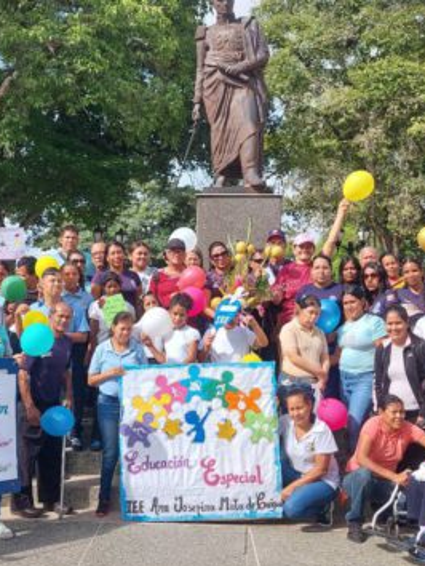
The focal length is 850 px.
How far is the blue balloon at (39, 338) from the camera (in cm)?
652.0
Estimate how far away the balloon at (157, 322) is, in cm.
712.1
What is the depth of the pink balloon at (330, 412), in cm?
667.6
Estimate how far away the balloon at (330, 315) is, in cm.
772.3
